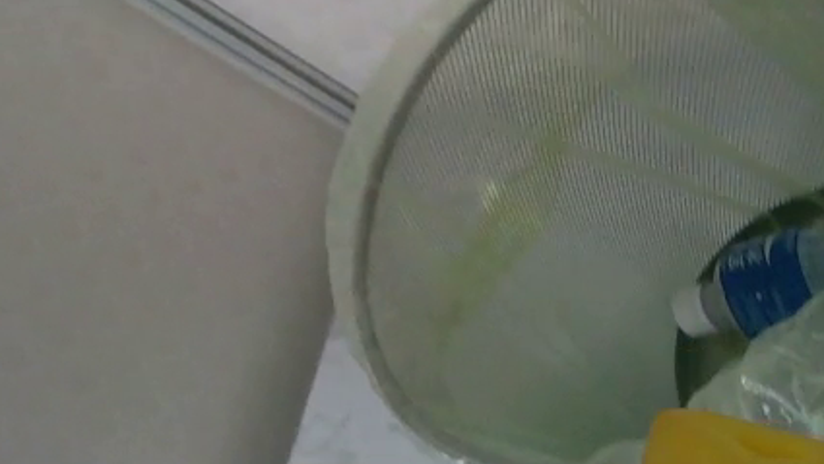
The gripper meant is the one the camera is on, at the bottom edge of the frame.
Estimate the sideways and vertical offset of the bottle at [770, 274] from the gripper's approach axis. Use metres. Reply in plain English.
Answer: Go 0.27 m right and 0.18 m down.
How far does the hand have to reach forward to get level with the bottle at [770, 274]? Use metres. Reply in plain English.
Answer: About 0.31 m along the axis.
